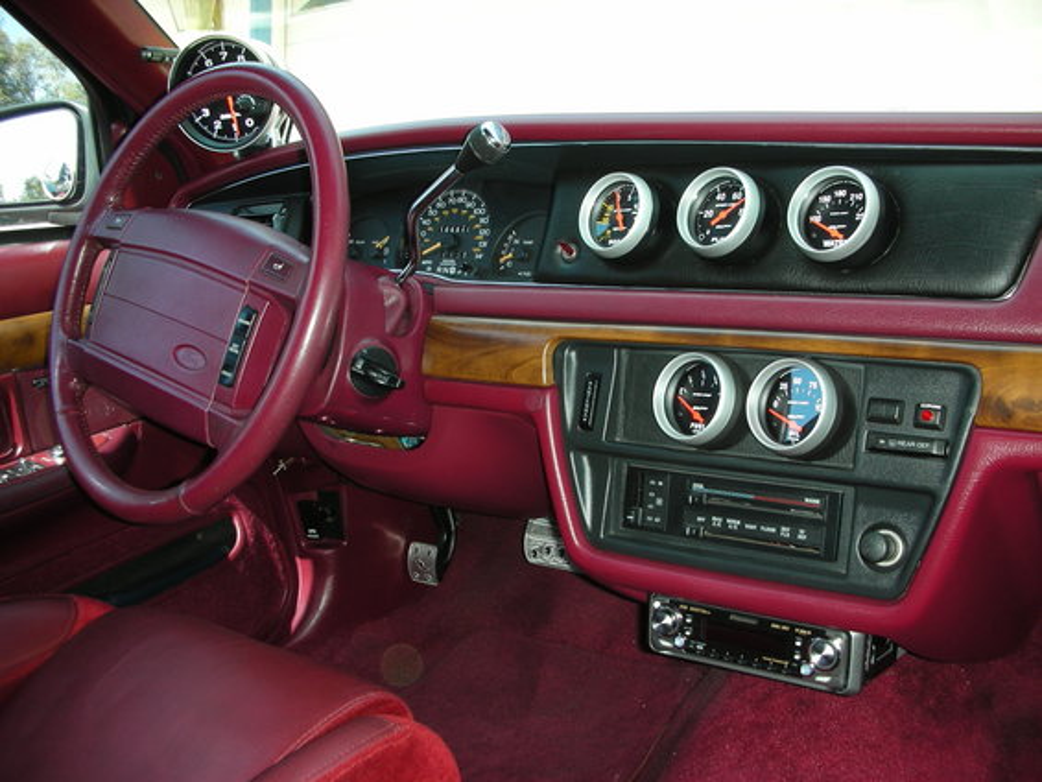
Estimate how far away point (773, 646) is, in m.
0.906
